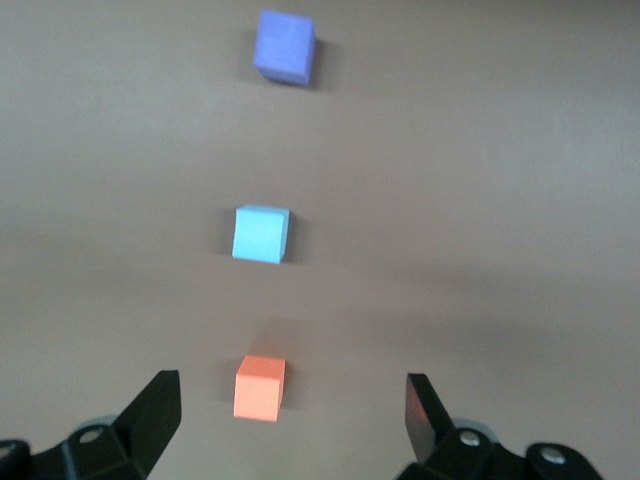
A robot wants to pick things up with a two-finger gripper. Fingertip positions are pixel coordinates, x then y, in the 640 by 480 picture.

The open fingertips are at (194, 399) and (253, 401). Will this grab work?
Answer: No

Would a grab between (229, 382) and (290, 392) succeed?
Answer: Yes

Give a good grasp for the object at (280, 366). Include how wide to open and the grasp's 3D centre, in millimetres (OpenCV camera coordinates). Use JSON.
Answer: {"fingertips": [[232, 382], [288, 389]], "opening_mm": 81, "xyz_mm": [-88, 206, 548]}

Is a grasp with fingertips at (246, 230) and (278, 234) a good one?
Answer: No

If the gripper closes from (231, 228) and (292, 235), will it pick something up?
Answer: Yes

